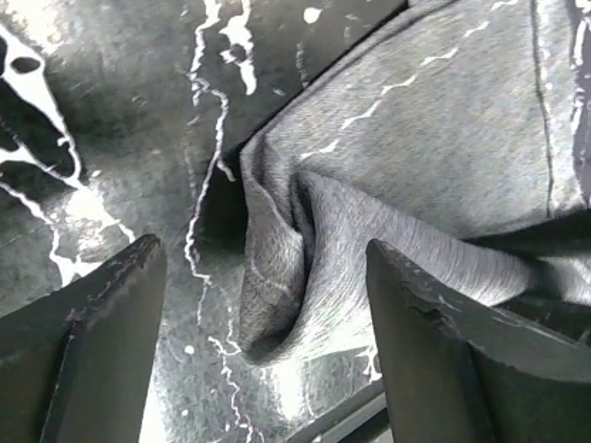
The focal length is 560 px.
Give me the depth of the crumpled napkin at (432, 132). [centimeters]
Somewhere near 25.6cm.
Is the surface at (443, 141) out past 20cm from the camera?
yes
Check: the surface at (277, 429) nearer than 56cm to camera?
yes
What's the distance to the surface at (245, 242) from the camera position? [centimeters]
The depth is 21.2cm.
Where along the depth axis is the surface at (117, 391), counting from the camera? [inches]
Looks like 4.1in.
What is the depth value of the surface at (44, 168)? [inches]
It's roughly 6.1in from the lens.
